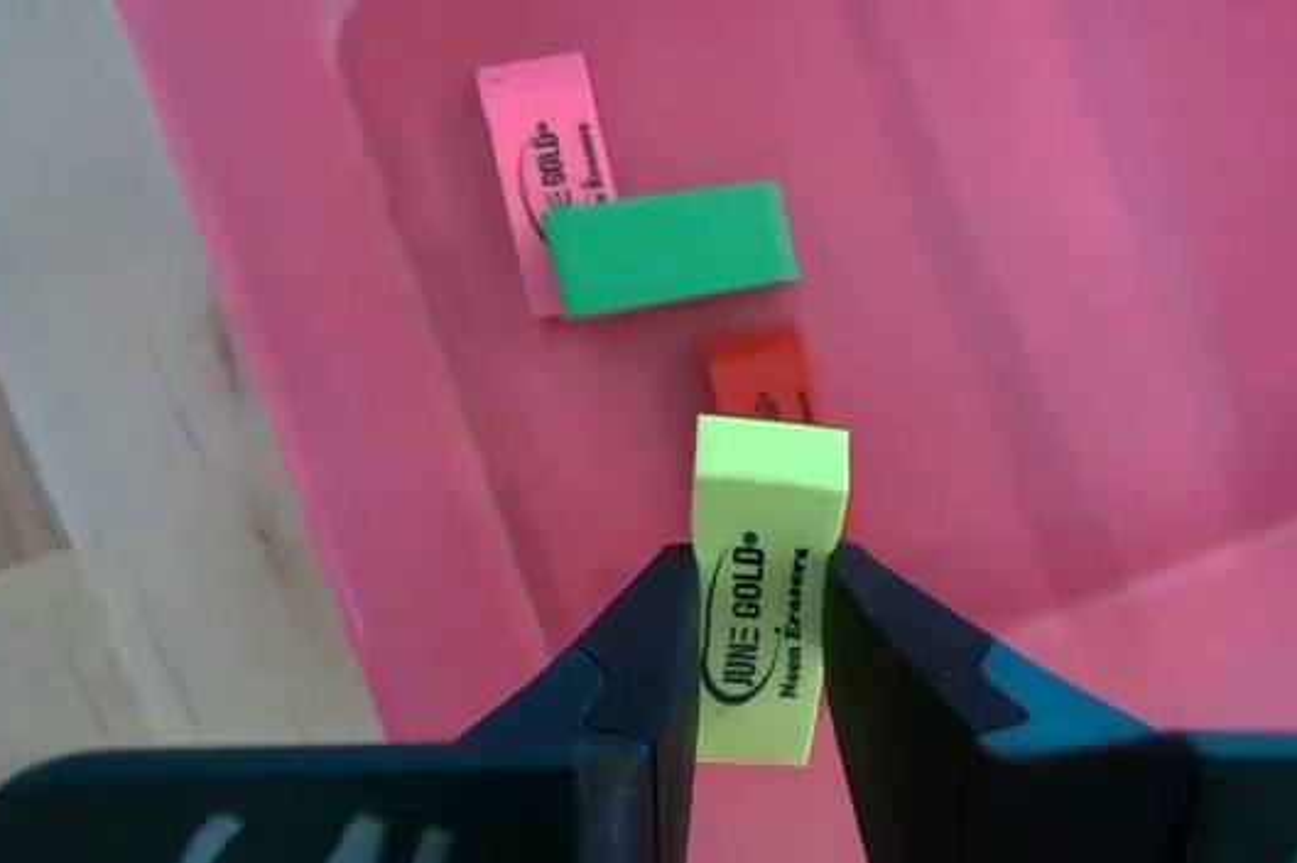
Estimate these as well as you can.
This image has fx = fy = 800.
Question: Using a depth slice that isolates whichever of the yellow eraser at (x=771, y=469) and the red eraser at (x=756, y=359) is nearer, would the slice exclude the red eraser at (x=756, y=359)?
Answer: Yes.

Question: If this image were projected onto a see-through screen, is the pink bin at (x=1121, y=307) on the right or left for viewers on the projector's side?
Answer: Right.

